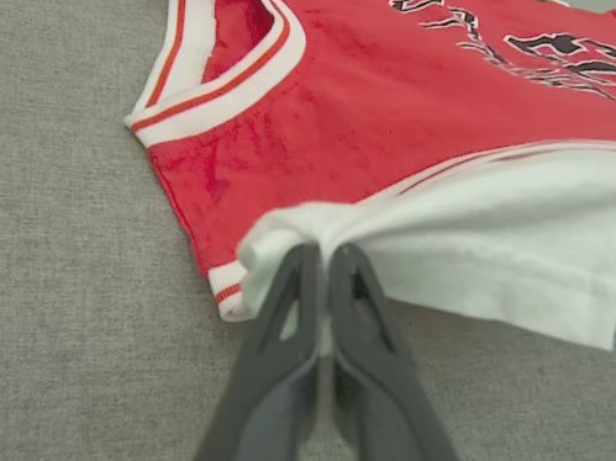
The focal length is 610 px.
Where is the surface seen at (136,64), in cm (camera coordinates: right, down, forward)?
(-7.4, -7.2, 25.8)

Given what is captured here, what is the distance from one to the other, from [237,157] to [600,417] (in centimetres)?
17.5

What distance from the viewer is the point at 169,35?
0.269 m

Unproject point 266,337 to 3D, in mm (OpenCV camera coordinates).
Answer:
(-6, 15, 85)

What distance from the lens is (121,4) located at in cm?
28.3

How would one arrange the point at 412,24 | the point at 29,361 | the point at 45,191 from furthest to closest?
1. the point at 412,24
2. the point at 45,191
3. the point at 29,361

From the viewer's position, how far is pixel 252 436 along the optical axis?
6.9cm

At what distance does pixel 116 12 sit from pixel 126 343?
6.63 inches

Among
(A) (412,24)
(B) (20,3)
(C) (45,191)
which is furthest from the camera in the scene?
(A) (412,24)

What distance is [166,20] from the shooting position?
28.7 cm

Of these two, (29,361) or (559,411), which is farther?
(559,411)

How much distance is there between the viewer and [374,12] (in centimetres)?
31.9

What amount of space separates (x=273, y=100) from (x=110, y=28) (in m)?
0.082

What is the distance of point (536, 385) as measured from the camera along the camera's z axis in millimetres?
230

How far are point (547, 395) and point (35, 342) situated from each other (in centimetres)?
18.3

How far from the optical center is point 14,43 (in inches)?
9.57

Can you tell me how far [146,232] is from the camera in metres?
0.208

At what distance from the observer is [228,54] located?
278 millimetres

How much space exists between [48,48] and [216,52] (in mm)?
72

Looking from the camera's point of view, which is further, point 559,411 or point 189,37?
point 189,37

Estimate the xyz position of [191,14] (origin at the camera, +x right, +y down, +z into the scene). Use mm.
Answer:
(-54, -101, 279)

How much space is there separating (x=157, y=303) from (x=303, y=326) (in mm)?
119

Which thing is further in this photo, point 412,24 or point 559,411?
point 412,24
